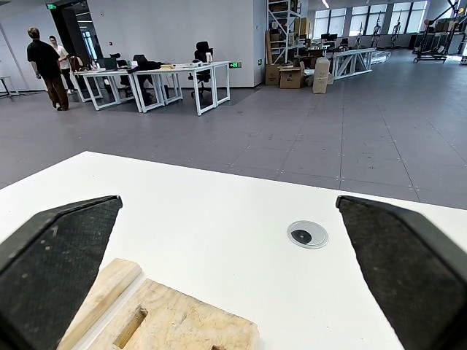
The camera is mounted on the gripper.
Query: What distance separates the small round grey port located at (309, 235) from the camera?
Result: Roughly 326 mm.
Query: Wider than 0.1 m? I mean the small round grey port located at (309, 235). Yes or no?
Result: No.
